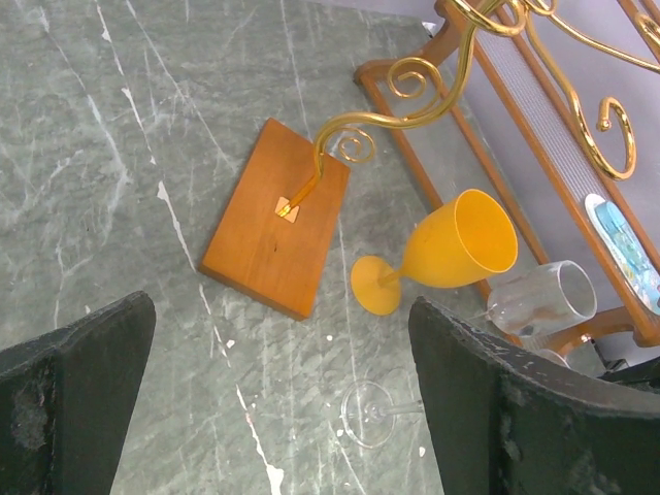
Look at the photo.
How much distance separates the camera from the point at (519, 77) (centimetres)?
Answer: From the viewpoint of this photo, the point at (519, 77) is 61.9 centimetres away.
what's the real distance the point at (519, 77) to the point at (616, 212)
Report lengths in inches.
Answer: A straight line from the point at (519, 77) to the point at (616, 212) would be 8.5 inches long.
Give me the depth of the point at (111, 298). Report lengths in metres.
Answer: The distance between the lens and the point at (111, 298) is 0.370 metres.
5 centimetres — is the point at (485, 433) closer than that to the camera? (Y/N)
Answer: N.
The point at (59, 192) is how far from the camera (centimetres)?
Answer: The depth of the point at (59, 192) is 37.8 centimetres.
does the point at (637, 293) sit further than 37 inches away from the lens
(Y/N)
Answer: N.
